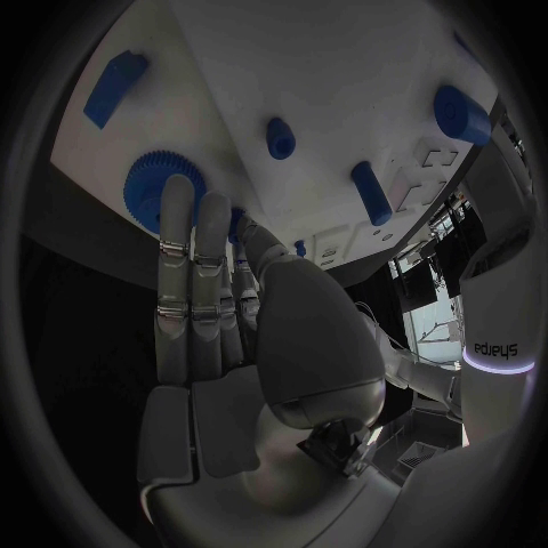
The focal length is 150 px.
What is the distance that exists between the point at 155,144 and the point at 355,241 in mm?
262

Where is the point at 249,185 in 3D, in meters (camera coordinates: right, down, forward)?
(-0.017, -0.055, 0.112)

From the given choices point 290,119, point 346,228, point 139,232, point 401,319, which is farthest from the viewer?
point 401,319

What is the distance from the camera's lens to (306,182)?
0.333 ft

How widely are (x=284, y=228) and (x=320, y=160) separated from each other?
0.294 feet

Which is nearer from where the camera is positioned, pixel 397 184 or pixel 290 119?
pixel 290 119

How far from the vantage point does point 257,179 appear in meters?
0.093

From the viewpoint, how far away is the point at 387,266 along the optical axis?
1320 mm

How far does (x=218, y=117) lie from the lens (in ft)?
0.212

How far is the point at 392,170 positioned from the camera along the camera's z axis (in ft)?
0.369

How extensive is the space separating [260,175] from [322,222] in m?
0.109

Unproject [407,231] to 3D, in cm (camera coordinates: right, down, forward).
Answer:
(28.8, -7.1, 24.4)

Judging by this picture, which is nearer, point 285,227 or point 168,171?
point 168,171

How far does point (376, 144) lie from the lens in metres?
0.076

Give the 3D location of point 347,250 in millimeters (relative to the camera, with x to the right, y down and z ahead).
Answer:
(140, -33, 257)

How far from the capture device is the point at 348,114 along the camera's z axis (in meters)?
0.060

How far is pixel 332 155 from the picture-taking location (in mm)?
84

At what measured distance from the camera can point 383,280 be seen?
130.1 cm

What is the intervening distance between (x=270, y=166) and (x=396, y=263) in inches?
69.44

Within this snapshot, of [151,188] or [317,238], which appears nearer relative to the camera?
[151,188]

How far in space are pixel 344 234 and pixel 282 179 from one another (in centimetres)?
14.1

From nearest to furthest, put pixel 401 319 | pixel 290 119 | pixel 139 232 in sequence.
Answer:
pixel 290 119 → pixel 139 232 → pixel 401 319

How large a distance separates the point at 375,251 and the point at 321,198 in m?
0.267
